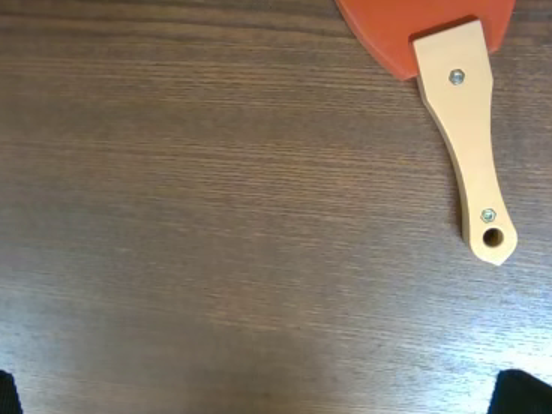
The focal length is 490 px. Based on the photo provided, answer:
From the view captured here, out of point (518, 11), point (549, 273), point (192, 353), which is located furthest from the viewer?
point (192, 353)

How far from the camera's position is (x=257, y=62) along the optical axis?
28.3 cm

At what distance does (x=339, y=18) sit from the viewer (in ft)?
0.90

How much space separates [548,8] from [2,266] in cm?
36.8

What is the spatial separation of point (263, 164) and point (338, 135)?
0.05 m

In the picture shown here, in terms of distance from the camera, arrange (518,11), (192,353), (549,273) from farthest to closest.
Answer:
(192,353), (549,273), (518,11)

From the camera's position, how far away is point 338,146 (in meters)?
0.29

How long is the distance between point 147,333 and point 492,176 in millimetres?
234

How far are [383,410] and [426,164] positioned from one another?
0.524 ft

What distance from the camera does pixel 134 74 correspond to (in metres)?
0.29

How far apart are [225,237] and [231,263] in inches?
0.67

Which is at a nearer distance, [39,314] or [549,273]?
[549,273]

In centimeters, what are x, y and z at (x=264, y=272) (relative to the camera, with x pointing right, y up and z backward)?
(-0.7, -4.1, -30.6)

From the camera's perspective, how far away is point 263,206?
0.30m

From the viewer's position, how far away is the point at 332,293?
30.4 centimetres

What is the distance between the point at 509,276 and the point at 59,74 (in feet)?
0.98

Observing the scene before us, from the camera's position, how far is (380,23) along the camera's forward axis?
265 mm

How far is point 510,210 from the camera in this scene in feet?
0.93

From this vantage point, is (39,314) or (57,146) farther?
(39,314)

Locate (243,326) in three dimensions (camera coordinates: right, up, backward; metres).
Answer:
(-0.021, -0.078, -0.315)

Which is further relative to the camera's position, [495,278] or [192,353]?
[192,353]

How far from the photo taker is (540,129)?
275 mm

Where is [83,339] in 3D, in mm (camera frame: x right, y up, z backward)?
(-134, -92, -329)
